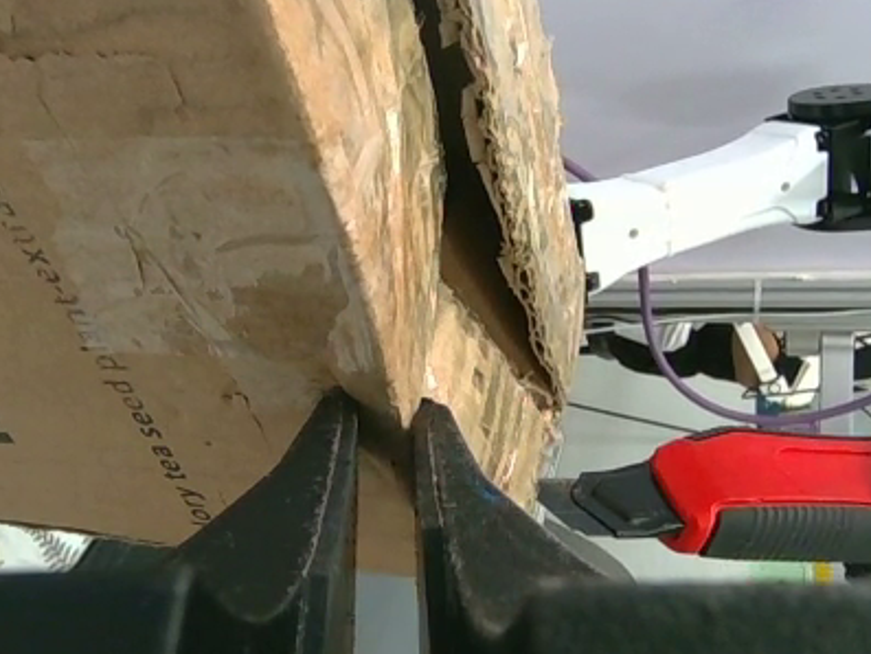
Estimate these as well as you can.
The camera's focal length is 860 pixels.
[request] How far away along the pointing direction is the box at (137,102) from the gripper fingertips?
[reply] 0.007 m
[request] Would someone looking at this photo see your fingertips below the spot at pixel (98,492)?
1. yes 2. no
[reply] 2
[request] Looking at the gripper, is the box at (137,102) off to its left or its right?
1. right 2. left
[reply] 2
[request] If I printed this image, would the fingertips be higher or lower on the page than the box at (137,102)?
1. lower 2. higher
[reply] 1
